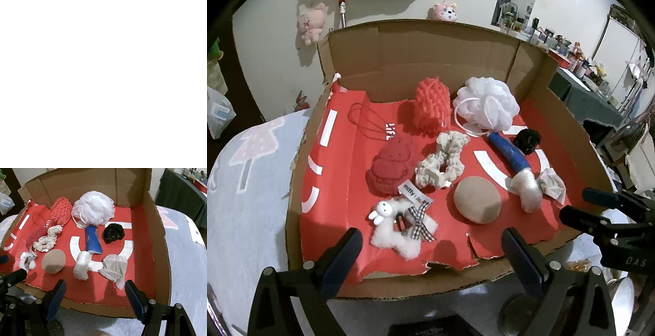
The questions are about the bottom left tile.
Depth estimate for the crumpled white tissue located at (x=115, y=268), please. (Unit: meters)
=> 0.164 meters
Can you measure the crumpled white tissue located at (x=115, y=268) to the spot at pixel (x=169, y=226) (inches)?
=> 7.7 inches
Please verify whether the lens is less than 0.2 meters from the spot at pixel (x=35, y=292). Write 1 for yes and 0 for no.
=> 1
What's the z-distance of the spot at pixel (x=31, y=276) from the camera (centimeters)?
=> 17.4 centimeters
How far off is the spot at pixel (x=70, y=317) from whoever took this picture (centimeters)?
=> 14.0 centimeters
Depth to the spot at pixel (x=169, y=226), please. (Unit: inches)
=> 8.8 inches
